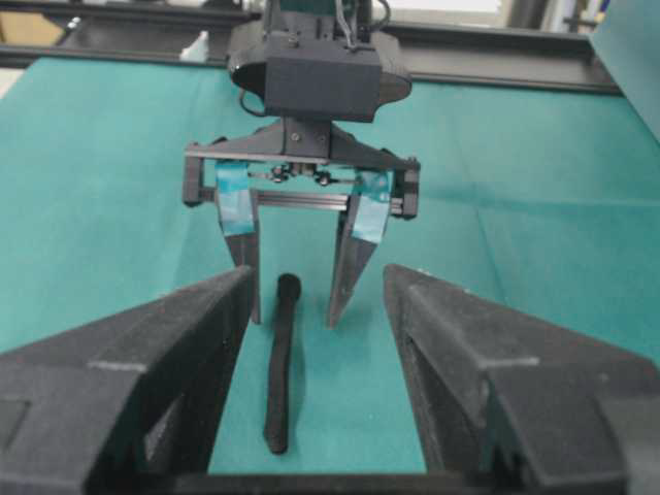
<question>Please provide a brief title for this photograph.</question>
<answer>Two Robot Grippers Facing Each Other</answer>
<question>Estimate depth: the point at (311, 324). A rough figure will do.</question>
<answer>About 46 centimetres.</answer>
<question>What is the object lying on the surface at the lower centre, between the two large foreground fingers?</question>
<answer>A slender, dark, elongated object</answer>
<question>How far off is the dark frame rail near (495, 62) from whoever took this picture? A rough figure will do.</question>
<answer>About 87 centimetres.</answer>
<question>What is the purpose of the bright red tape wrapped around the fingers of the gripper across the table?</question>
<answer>The tape on those fingers is blue rather than red, and its purpose is not evident from the photo.</answer>
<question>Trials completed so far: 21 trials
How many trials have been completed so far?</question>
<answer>A total of 21 trials have been completed so far.</answer>
